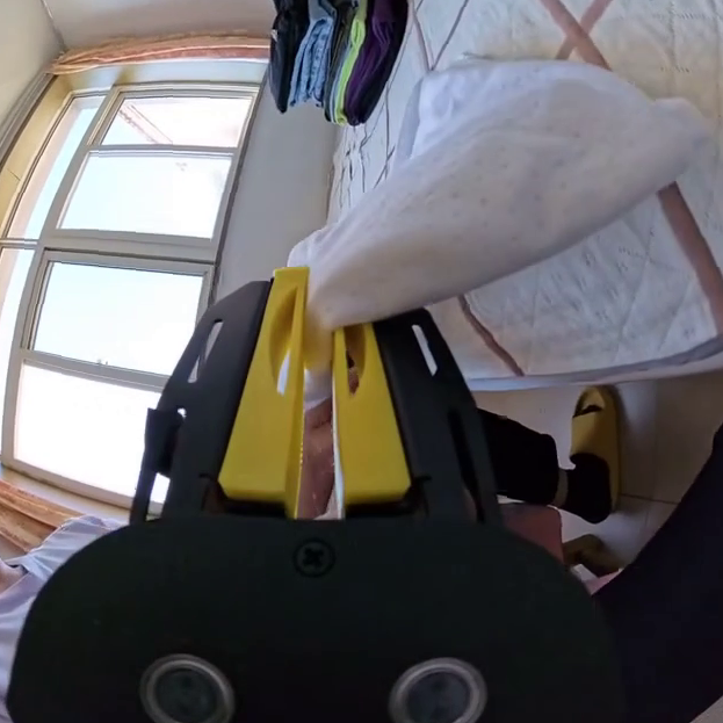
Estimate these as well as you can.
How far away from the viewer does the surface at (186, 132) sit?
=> 4.7 ft
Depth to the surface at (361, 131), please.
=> 2.2 ft
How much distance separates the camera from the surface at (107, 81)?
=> 4.0 ft
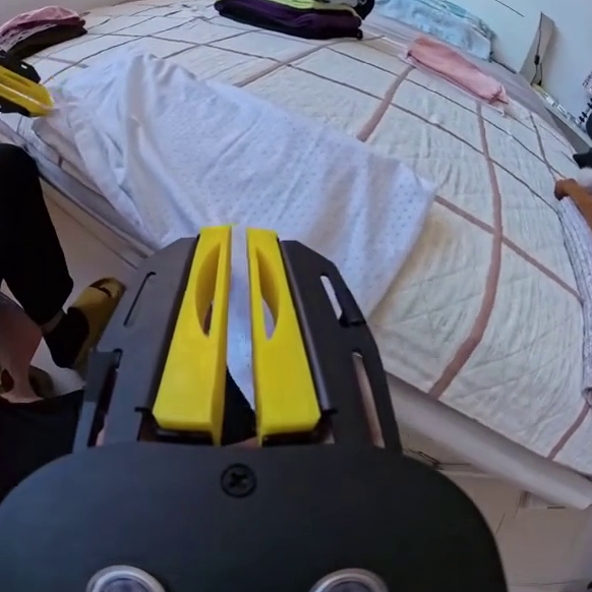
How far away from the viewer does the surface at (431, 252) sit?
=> 0.7 ft
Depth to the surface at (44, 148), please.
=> 0.9 ft
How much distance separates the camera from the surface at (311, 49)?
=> 1.3 ft
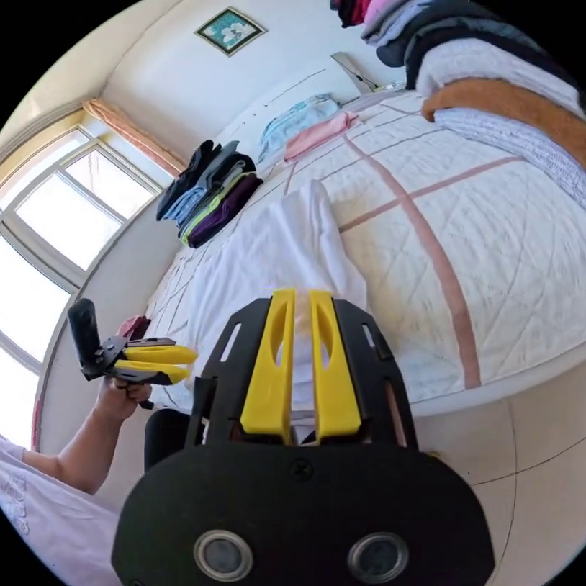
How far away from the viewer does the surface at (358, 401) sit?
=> 0.2 ft
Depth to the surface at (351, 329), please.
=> 0.3 ft
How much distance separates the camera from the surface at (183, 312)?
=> 1.3 ft
